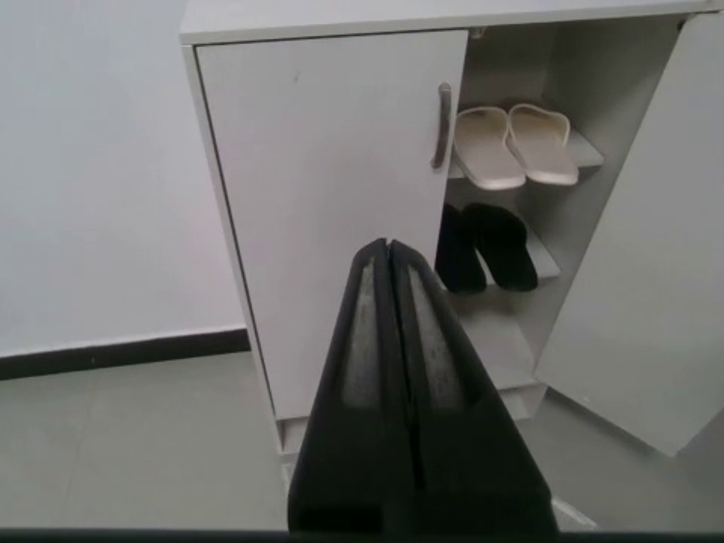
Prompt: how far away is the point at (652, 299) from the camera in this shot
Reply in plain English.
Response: The point at (652, 299) has a depth from the camera of 0.644 meters.

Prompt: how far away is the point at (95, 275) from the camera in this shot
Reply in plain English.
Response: The point at (95, 275) has a depth from the camera of 0.860 meters.

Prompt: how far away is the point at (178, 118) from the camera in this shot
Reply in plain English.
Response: The point at (178, 118) has a depth from the camera of 0.698 meters.

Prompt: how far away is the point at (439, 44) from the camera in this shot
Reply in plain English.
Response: The point at (439, 44) has a depth from the camera of 0.430 meters.

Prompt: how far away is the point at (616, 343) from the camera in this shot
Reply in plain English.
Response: The point at (616, 343) has a depth from the camera of 0.713 meters.

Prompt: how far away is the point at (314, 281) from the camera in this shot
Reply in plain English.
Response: The point at (314, 281) has a depth from the camera of 0.595 meters.

